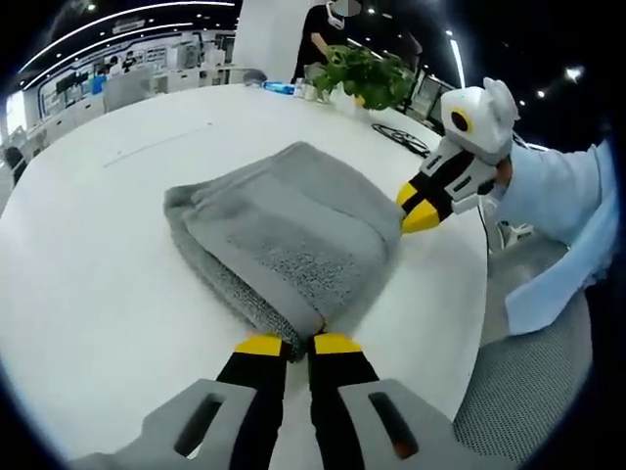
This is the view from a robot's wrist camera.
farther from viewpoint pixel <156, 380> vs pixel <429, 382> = Pixel <429, 382>
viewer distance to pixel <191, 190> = 6.4in
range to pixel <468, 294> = 8.2in
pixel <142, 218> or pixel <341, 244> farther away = Pixel <142, 218>
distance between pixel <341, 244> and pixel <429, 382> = 5.9in
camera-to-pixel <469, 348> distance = 6.1in
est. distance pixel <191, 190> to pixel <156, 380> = 6.3in
